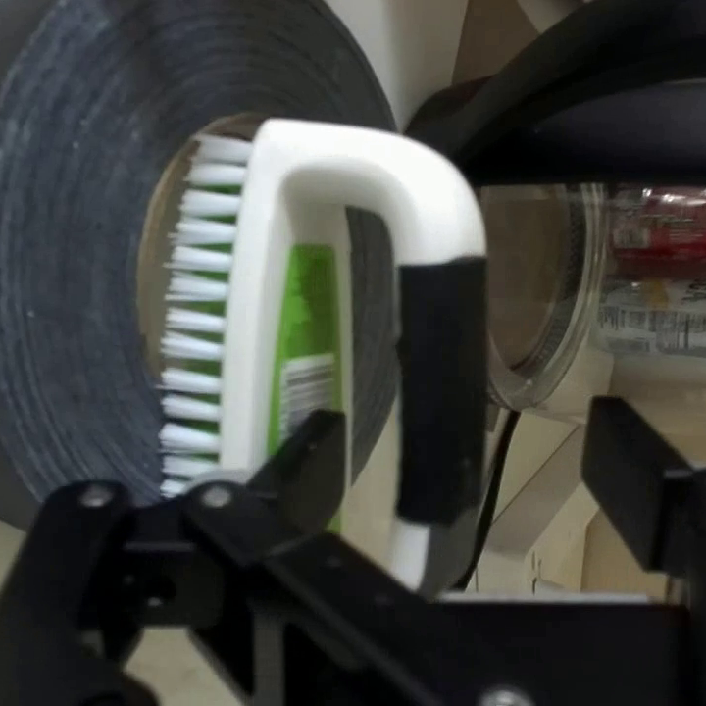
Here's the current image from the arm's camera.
<question>Figure out the length of the black grip at 440,287. Round it. Write numbers in words.</question>
<answer>Five centimetres</answer>
<question>Would the black grip at 440,287 go between two walls 3 centimetres apart? Return a boolean.</question>
<answer>True</answer>
